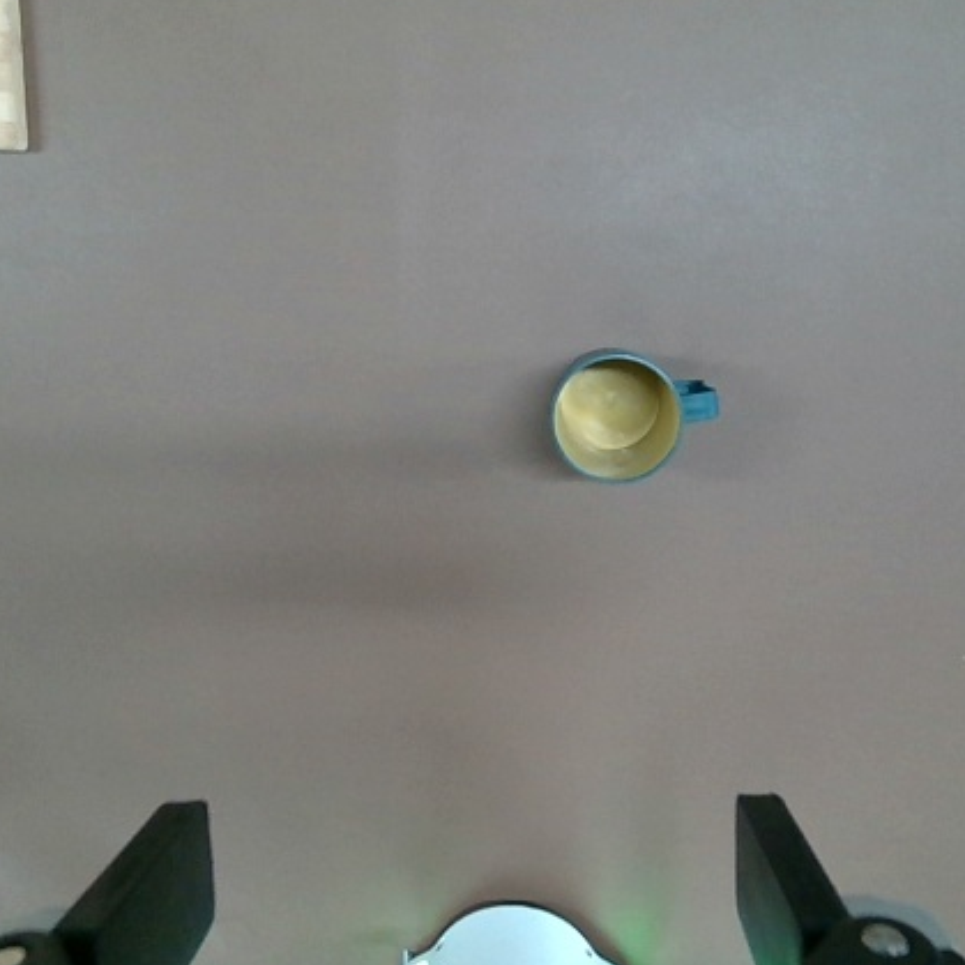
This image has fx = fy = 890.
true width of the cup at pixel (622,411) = 4 inches.
